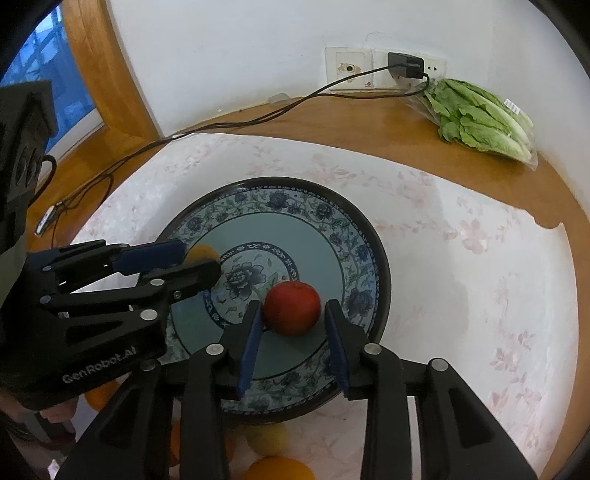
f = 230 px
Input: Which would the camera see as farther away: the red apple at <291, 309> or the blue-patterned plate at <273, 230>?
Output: Looks like the blue-patterned plate.
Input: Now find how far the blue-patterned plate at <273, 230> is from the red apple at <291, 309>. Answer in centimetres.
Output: Close to 7.7 cm.
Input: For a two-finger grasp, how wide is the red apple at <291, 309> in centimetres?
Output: Just about 2.9 cm.
